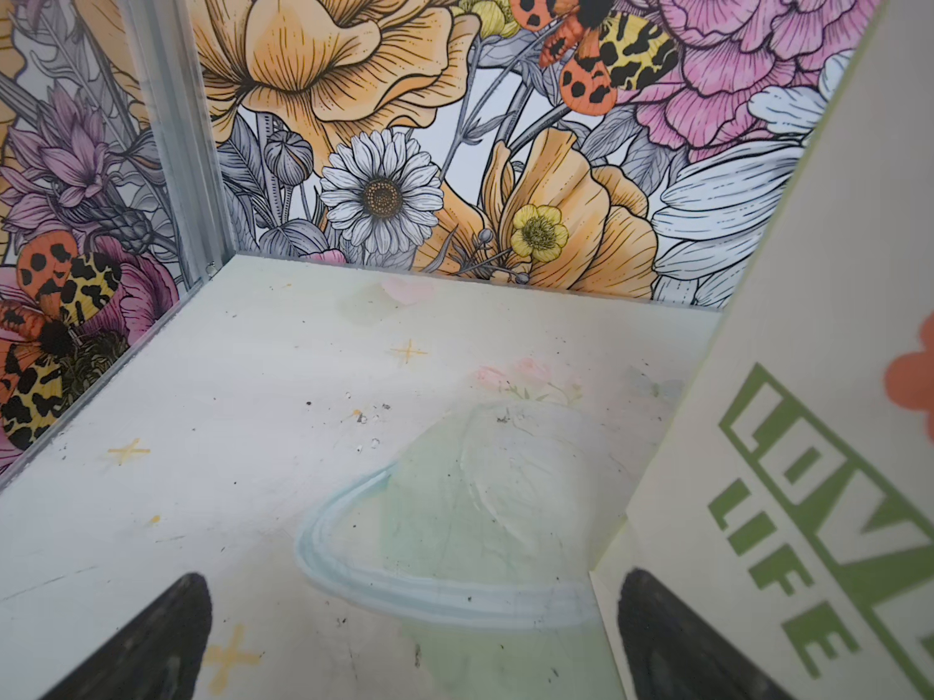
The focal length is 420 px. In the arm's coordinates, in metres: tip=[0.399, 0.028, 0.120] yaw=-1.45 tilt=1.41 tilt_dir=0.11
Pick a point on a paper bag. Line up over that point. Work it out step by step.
Paper bag: pixel (844, 452)
Where the gripper would land: below the image
Gap right in the image ~ 0.097 m
Gap up in the image ~ 0.018 m
Image right, in the arm's axes = (cos(yaw), sin(yaw)) = (cos(-1.45), sin(-1.45)) = (0.121, -0.993)
Image up, in the arm's axes = (-sin(yaw), cos(yaw)) = (0.993, 0.121)
Move = gap right * image right + gap up * image up = 0.097 * (0.121, -0.993) + 0.018 * (0.993, 0.121) = (0.030, -0.094) m
Target = tip + move = (0.399, 0.028) + (0.030, -0.094) = (0.429, -0.066) m
Length of the move = sqrt(0.030**2 + (-0.094)**2) = 0.099 m
Lined up before the move (within 0.02 m)? 0.099 >= 0.02, so no
